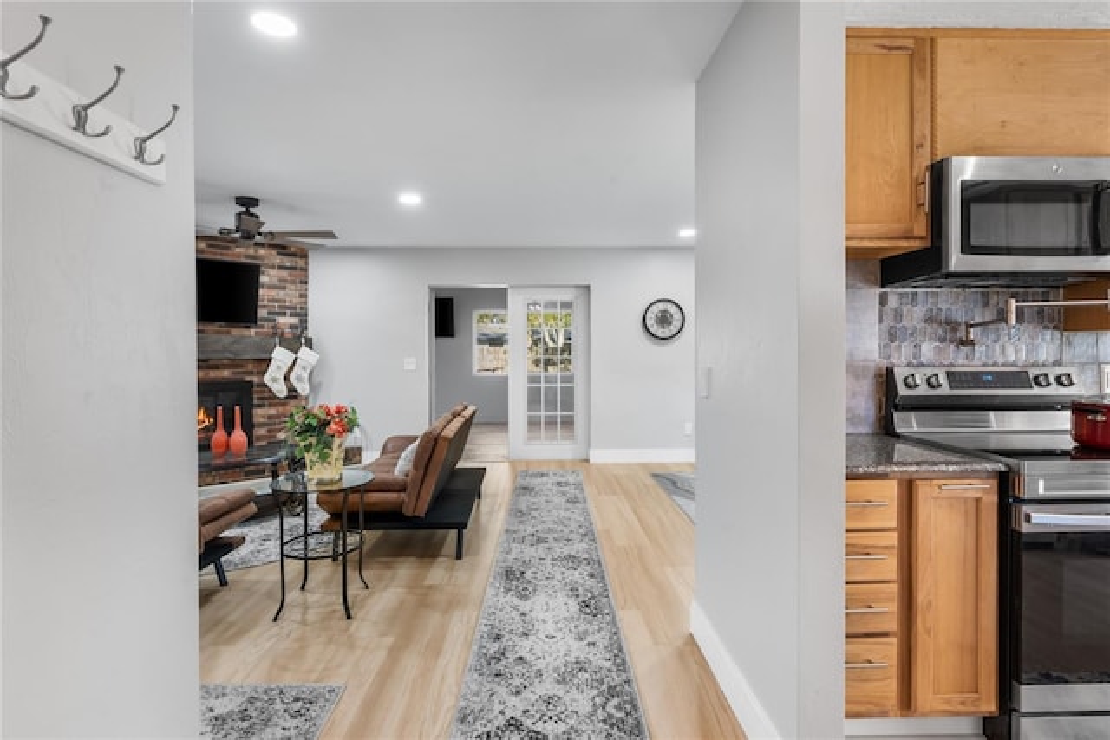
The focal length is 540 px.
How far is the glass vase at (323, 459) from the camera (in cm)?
284.6
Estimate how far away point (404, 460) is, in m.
3.67
